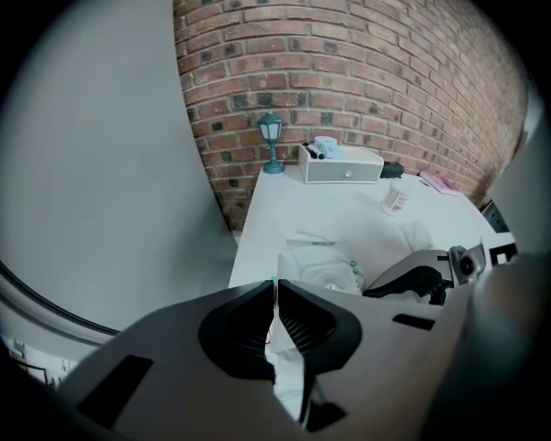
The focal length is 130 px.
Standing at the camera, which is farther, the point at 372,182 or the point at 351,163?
the point at 372,182

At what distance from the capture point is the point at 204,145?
0.408m

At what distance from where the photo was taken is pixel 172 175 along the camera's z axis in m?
0.259

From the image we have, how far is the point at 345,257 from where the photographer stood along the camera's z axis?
150mm

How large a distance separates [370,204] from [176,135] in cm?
52.9

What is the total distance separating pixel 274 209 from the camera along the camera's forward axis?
0.944 ft

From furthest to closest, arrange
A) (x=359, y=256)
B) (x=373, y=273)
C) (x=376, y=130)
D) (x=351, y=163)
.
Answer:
(x=376, y=130) > (x=351, y=163) > (x=359, y=256) > (x=373, y=273)

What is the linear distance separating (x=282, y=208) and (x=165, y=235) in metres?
0.273

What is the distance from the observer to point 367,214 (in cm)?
26.3

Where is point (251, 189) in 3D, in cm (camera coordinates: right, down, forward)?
(-9.9, -12.7, 55.2)

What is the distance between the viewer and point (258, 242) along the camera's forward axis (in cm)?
22.7

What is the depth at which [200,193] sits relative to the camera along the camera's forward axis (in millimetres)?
387

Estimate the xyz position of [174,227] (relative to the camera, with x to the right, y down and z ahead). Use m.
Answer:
(-0.242, 0.022, 0.269)

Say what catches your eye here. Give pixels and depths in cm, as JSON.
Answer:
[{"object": "pack", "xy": [323, 271], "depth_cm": 14.6}, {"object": "teal lamp", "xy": [273, 142], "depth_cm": 36.4}]

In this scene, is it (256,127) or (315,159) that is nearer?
(315,159)

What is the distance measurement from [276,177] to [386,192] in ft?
1.139

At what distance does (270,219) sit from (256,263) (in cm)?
10.1

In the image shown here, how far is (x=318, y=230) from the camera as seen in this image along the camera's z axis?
23.9cm
